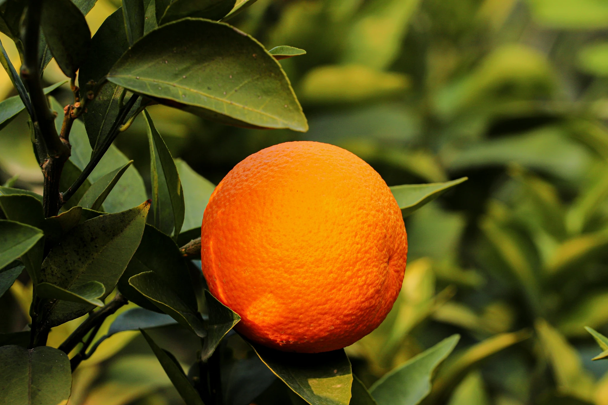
<question>how wide the thin twig at 101,149 is?</question>
<answer>0.3 cm.</answer>
<question>The orange fruit at 303,246: how wide?</question>
<answer>7.4 cm.</answer>
<question>please estimate depth for the thin twig at 101,149</question>
<answer>30.4 cm.</answer>
